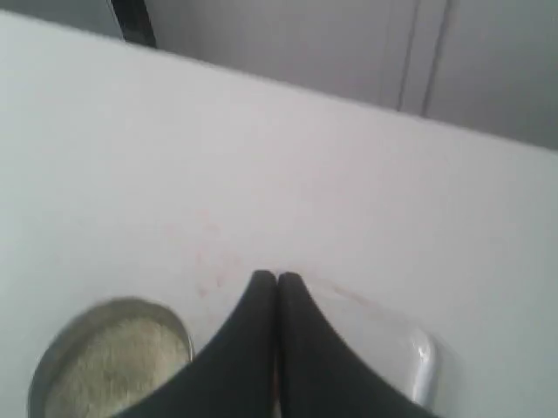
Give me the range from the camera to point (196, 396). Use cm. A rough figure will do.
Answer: I'd estimate 6 cm.
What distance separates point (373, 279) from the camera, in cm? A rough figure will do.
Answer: Close to 51 cm.
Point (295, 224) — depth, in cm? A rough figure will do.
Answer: Close to 58 cm.
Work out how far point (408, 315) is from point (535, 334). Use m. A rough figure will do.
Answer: Looks like 0.13 m.
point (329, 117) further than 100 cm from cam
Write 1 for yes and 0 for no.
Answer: 0
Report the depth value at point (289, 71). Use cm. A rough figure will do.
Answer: 124 cm or so.
